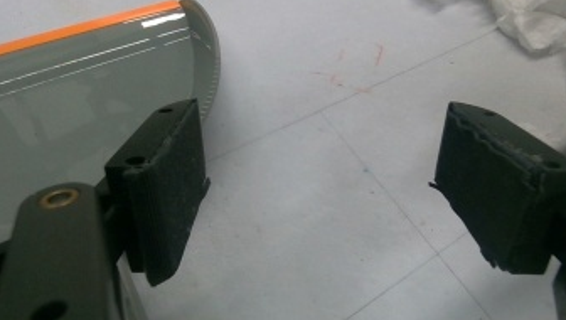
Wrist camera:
the crumpled white wrapper range from camera:
24.8 centimetres
